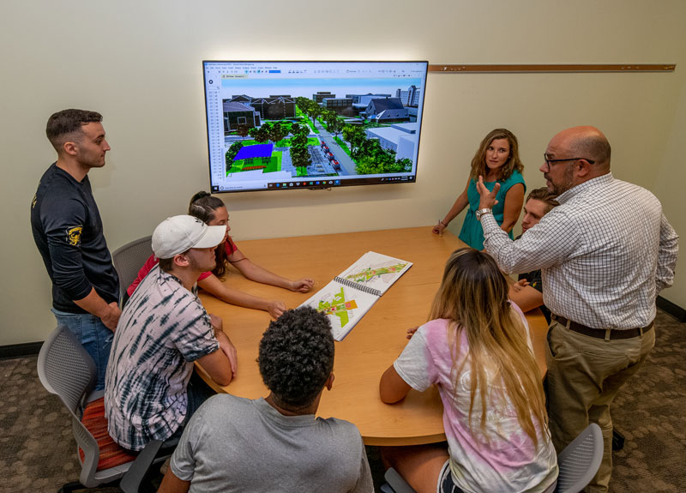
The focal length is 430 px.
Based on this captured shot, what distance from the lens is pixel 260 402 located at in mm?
1111

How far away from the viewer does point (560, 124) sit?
3168 mm

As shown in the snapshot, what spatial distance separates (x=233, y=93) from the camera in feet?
8.16

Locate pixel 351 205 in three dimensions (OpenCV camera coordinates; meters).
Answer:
(0.06, -0.29, 3.04)

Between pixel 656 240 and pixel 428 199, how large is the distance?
1581mm

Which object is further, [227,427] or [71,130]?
[71,130]

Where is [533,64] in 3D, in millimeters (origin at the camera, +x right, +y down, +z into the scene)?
(1306, -1245, 2949)

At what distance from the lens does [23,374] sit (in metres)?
2.76

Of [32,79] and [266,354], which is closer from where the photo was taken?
[266,354]

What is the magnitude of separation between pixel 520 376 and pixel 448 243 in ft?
5.32

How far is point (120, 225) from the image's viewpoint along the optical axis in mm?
2699

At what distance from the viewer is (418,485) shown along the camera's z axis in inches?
57.4

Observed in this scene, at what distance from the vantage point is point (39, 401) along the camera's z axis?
255cm

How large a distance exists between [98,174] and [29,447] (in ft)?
4.98

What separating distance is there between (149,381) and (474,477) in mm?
1131

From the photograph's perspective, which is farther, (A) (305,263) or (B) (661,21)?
(B) (661,21)

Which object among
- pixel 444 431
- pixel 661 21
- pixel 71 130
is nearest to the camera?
pixel 444 431

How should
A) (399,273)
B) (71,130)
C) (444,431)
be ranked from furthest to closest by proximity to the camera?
(399,273)
(71,130)
(444,431)

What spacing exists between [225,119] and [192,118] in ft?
0.69

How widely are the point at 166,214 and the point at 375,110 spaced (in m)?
1.48

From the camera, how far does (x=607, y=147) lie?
5.68 feet

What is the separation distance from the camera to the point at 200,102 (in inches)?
101

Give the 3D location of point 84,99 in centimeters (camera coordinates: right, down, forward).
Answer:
(-144, -82, 240)
